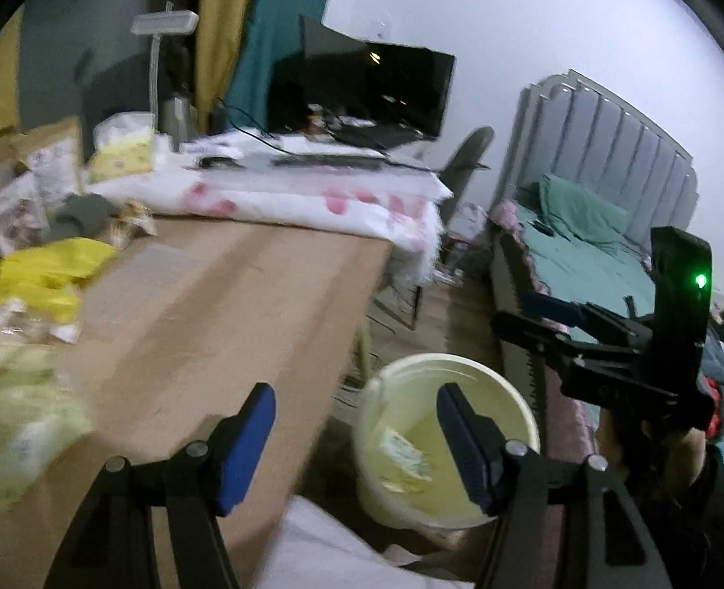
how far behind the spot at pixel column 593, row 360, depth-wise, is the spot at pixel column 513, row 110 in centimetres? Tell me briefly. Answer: Something like 117.3 cm.
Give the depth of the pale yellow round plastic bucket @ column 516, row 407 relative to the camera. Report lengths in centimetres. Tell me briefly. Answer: 34.1 cm, roughly.
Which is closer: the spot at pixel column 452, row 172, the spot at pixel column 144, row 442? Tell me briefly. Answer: The spot at pixel column 144, row 442, I think.
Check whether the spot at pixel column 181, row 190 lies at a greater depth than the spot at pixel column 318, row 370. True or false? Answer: True
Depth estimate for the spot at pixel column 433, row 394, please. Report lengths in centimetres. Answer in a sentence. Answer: Its depth is about 41.7 cm.
